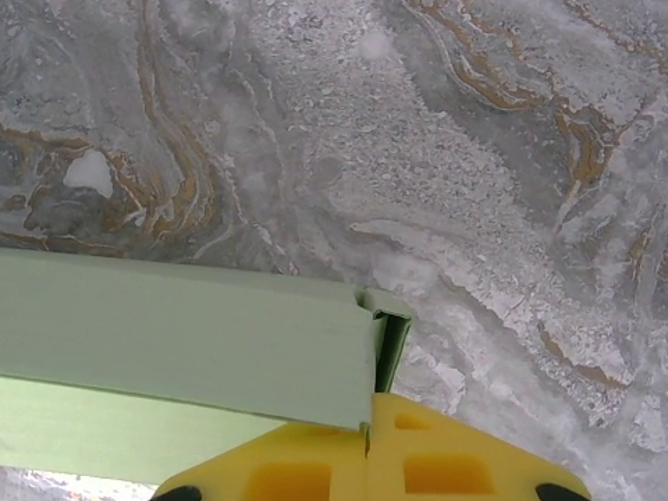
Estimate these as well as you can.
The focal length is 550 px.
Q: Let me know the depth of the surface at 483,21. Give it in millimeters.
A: It's 211 mm away.
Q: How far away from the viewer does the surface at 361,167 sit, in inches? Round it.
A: The camera is 8 in from the surface at 361,167.
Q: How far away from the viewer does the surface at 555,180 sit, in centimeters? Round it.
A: Estimated at 21 cm.
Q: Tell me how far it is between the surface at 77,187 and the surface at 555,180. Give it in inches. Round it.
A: 8 in or so.
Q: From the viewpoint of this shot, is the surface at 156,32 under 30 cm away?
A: yes
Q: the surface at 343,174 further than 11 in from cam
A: no
